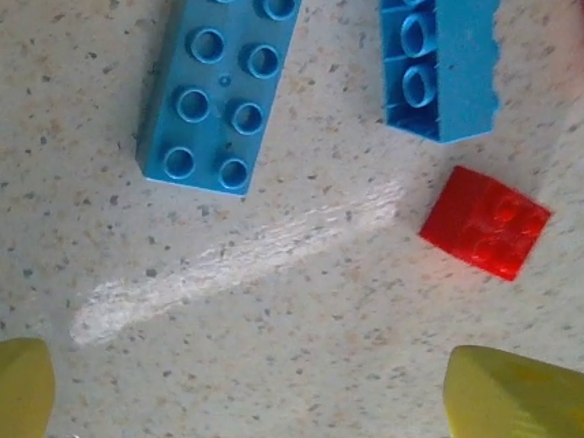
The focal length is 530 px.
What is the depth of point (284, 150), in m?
0.179
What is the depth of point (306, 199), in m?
0.187
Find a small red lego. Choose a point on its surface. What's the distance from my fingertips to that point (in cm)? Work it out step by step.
Where the fingertips would meet: pixel (247, 371), depth ~ 9.3 cm
Small red lego: pixel (480, 221), depth ~ 18.7 cm
Forward = object depth - fingertip depth = 18.7 - 9.3 = 9.4 cm
Right of the fingertips ~ 8.4 cm
Down from the fingertips ~ -1.8 cm
Distance = sqrt(forward**2 + right**2 + down**2) = sqrt(9.4**2 + 8.4**2 + (-1.8)**2) = 12.7 cm
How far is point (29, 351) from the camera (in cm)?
8.5
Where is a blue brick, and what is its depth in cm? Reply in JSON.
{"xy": [235, 7], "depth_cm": 14.3}
